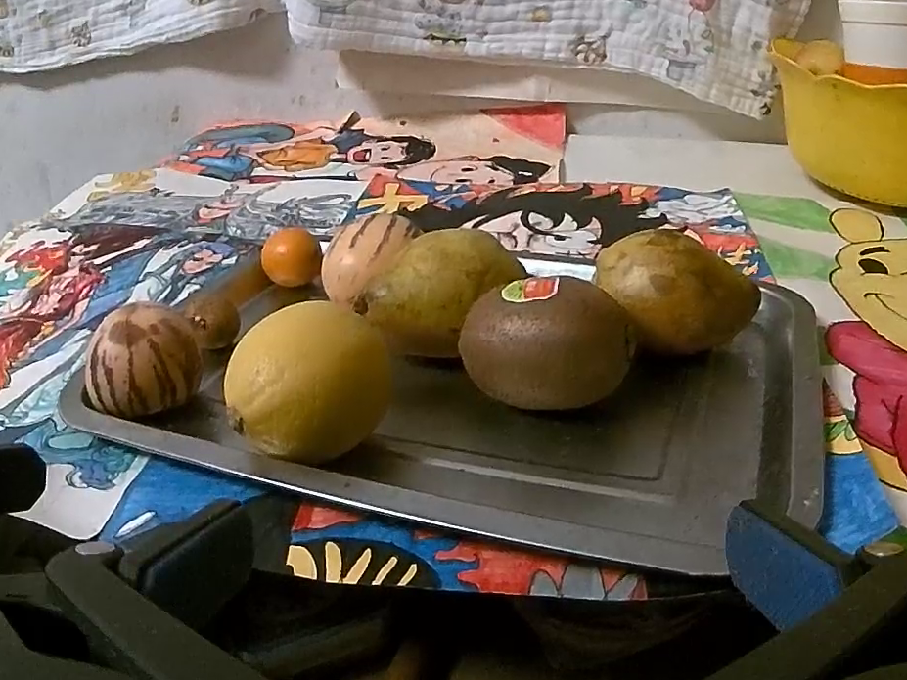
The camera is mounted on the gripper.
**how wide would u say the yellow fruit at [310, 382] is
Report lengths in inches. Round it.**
2in.

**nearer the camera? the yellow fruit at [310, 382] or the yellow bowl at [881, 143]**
The yellow fruit.

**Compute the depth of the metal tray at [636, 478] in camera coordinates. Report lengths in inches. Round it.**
10in.

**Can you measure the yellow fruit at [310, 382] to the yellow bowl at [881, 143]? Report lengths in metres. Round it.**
0.41m.

